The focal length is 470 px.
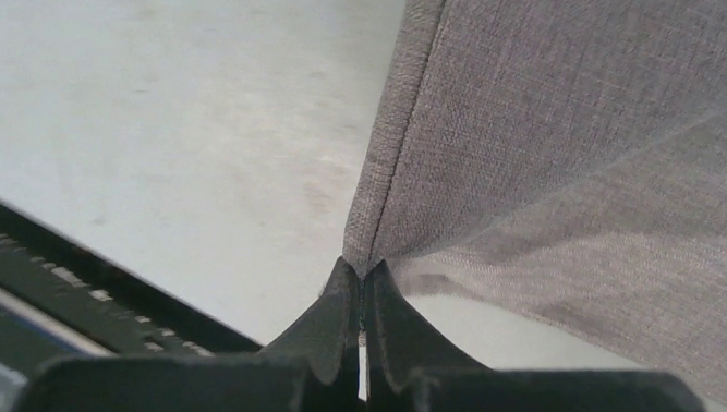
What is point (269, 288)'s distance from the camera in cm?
25.8

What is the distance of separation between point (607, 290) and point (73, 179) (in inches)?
11.03

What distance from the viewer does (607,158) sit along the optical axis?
17.3cm

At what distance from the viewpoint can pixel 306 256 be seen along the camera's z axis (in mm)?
243

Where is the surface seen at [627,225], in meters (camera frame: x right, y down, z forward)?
(0.108, 0.008, 0.190)

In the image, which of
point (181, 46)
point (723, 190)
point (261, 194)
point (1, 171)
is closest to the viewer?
point (723, 190)

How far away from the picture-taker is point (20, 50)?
9.35 inches

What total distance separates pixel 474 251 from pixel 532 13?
0.328 ft

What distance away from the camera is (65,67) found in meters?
0.234

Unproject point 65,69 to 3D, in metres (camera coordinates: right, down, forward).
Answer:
(-0.149, -0.068, 0.235)

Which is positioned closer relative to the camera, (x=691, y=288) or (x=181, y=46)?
(x=691, y=288)

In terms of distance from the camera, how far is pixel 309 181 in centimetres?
22.5

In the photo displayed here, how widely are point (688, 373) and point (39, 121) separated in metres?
0.348

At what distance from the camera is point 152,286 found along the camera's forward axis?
0.282 metres

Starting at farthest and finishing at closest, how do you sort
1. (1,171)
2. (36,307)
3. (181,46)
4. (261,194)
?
1. (36,307)
2. (1,171)
3. (261,194)
4. (181,46)

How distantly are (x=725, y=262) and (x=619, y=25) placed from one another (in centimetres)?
10.6

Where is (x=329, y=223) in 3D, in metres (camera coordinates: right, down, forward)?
(-0.017, 0.009, 0.232)

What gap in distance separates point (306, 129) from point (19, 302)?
25.2cm

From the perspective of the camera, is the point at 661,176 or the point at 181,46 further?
the point at 181,46

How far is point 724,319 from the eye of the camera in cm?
19.4

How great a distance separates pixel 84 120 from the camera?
0.245 meters

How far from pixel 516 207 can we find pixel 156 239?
7.69 inches
